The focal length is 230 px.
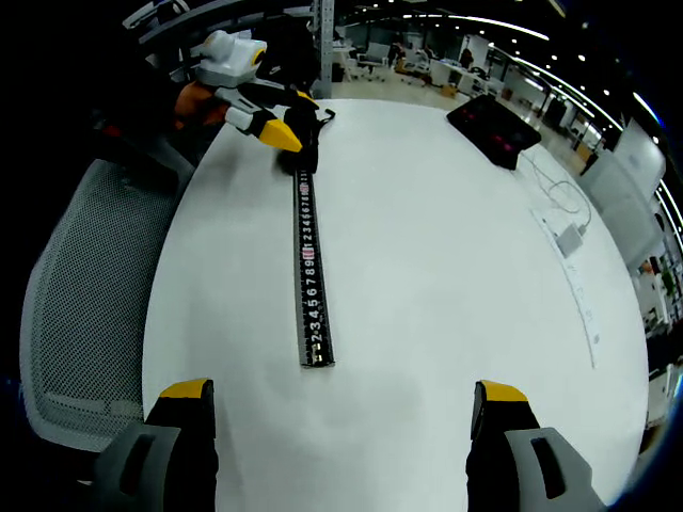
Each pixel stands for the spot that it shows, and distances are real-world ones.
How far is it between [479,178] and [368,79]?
3.69 m

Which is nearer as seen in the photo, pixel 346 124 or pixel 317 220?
pixel 317 220

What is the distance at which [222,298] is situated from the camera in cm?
19.1

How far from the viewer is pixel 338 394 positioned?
0.16m

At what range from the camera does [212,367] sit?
0.524 ft

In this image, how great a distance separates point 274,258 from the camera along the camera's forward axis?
0.21 metres

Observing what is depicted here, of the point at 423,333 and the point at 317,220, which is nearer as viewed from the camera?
the point at 423,333

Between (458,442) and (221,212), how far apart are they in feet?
1.15

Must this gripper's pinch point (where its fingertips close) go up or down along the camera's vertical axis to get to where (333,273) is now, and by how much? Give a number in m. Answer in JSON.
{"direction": "up", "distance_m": 0.061}

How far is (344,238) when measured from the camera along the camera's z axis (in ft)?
0.74

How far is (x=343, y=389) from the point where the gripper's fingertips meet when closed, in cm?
4.5

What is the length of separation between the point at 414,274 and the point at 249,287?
157 millimetres

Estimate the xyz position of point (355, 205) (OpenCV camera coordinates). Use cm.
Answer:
(1.4, -7.6, 24.8)

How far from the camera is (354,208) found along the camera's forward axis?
9.66 inches

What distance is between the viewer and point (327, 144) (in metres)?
0.31

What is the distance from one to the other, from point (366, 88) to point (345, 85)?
0.30 m

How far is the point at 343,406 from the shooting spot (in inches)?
6.02

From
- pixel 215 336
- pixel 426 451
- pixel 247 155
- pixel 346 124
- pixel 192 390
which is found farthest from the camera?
pixel 346 124

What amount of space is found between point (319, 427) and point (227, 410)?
77 millimetres

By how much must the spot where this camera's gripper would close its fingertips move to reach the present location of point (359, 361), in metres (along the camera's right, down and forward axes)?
(0.009, 0.009, 0.045)

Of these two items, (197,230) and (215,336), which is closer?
(215,336)

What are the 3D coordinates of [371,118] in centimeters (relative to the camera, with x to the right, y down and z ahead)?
(5.5, -29.7, 36.2)

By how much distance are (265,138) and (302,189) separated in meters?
0.07

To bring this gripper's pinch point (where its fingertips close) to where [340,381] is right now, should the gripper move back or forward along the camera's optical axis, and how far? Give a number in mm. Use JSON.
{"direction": "forward", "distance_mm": 37}

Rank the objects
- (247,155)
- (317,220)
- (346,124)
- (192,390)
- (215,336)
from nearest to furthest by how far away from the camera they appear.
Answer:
(192,390)
(215,336)
(317,220)
(247,155)
(346,124)

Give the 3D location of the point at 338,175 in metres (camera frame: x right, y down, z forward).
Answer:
(-0.006, -0.126, 0.274)

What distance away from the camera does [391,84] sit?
249.0cm
